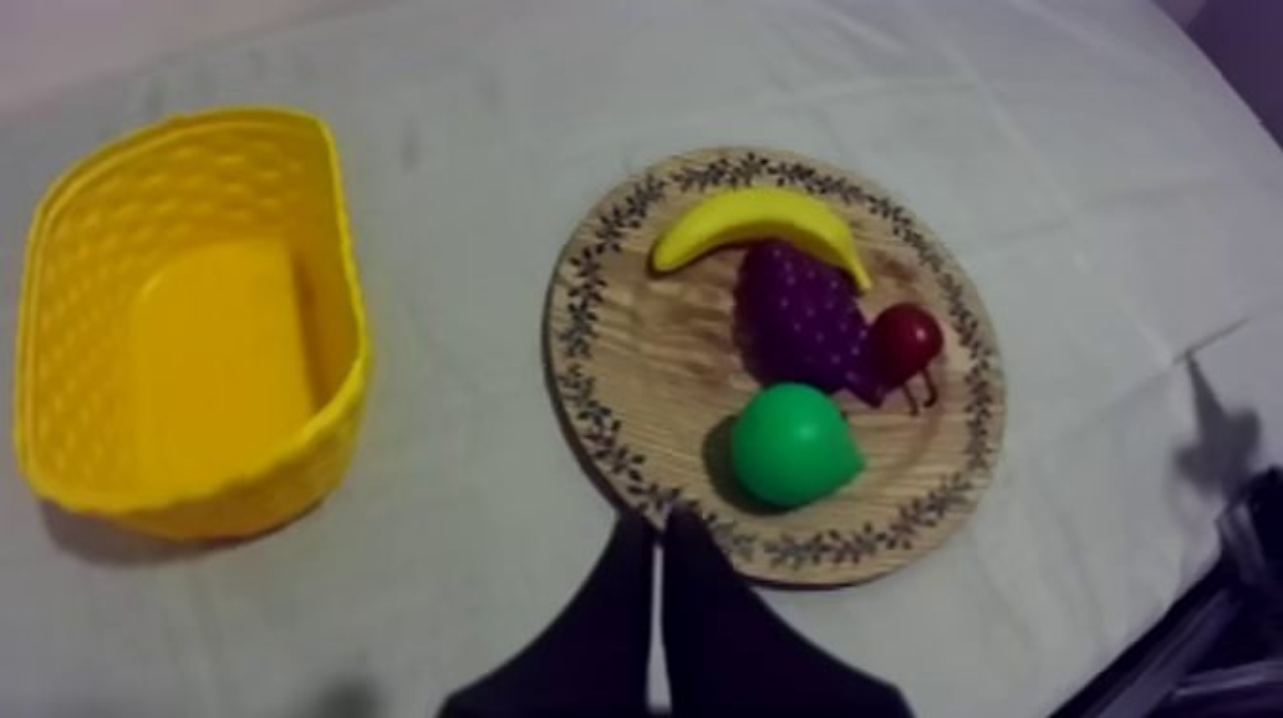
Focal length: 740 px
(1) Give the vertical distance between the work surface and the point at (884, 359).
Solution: 2.8 cm
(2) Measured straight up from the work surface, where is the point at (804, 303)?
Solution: 5.1 cm
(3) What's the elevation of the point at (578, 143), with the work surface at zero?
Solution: 0.0 cm
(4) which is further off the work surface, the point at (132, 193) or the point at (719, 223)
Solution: the point at (132, 193)
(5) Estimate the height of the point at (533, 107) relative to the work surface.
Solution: 0.0 cm
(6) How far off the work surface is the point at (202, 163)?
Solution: 7.7 cm
